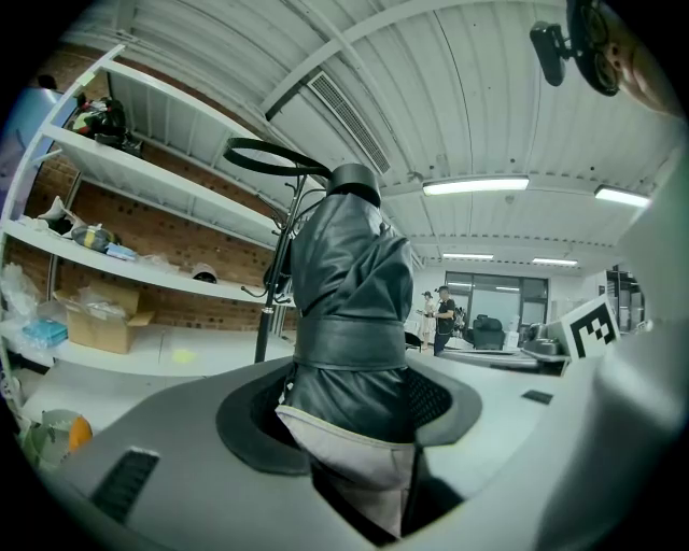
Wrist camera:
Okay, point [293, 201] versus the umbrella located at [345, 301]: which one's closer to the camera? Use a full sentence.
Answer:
Depth-wise, of point [293, 201] and the umbrella located at [345, 301], the nearer is the umbrella located at [345, 301].
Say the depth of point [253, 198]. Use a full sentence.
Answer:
The depth at point [253, 198] is 51.6 inches.
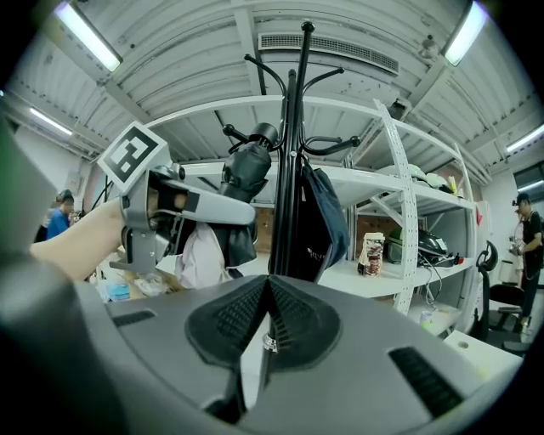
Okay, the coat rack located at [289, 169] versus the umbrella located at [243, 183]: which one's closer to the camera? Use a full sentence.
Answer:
Depth-wise, of the coat rack located at [289, 169] and the umbrella located at [243, 183], the nearer is the umbrella.
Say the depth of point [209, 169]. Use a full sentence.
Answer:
The depth at point [209, 169] is 18.5 inches.
